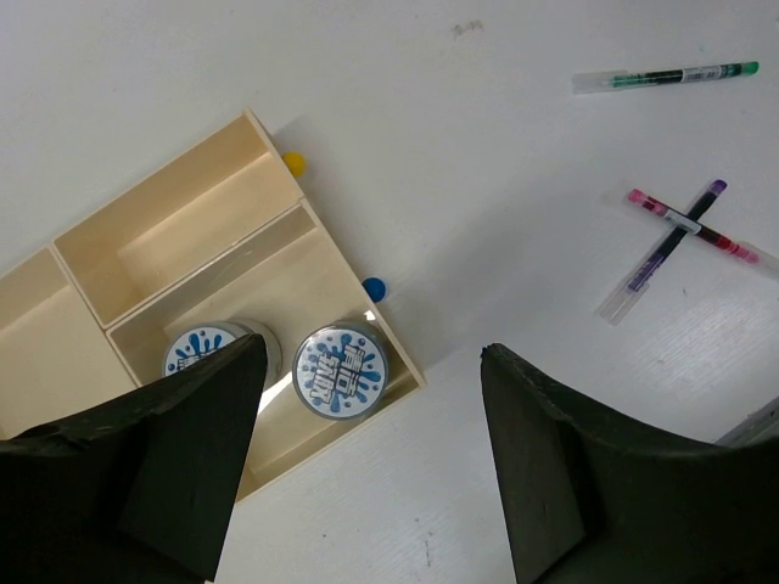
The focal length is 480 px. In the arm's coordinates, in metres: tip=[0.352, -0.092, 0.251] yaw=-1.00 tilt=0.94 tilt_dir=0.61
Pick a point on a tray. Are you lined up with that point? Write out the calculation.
Tray: at (181, 231)
Where the gripper would land if lowered vertically: (393, 336)
Offset right in the image ~ -0.178 m
Offset up in the image ~ 0.081 m
Image right, in the arm's axes = (cos(yaw), sin(yaw)) = (cos(-1.00), sin(-1.00)) = (0.540, -0.841)
Image up, in the arm's axes = (-sin(yaw), cos(yaw)) = (0.841, 0.540)
Move = offset right * image right + offset up * image up = -0.178 * (0.540, -0.841) + 0.081 * (0.841, 0.540) = (-0.028, 0.193) m
New position = tip + move = (0.352, -0.092) + (-0.028, 0.193) = (0.324, 0.101) m
Length of the move = sqrt((-0.028)**2 + 0.193**2) = 0.195 m
Lined up (within 0.02 m)? 0.195 >= 0.02, so no
